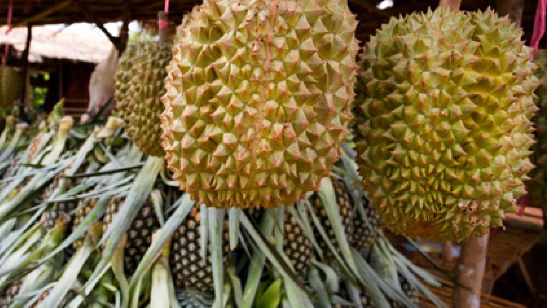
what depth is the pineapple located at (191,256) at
978 millimeters
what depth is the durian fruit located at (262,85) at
627 millimeters
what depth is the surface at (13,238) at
1201 millimeters
